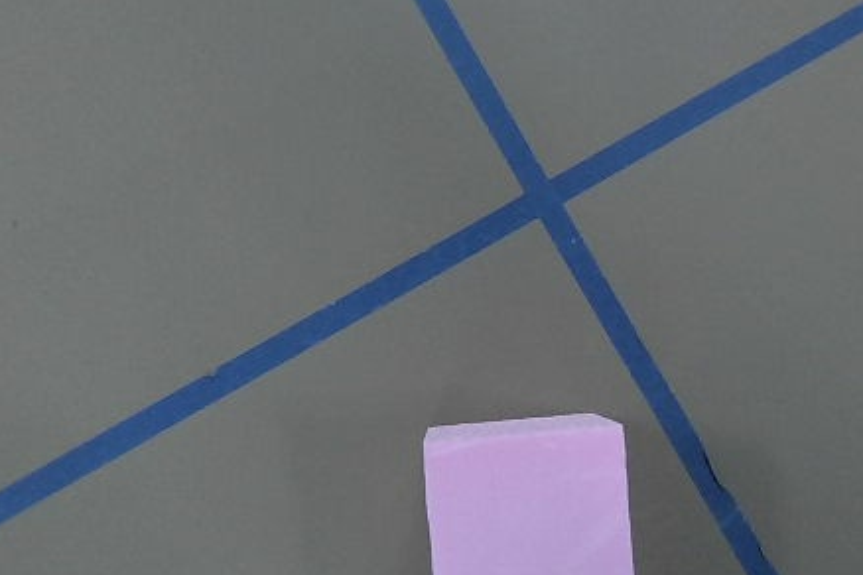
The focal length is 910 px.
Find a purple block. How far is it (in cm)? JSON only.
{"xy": [523, 493], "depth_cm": 25.3}
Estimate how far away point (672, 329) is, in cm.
33.9
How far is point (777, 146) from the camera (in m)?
0.34
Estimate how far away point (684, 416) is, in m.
0.34
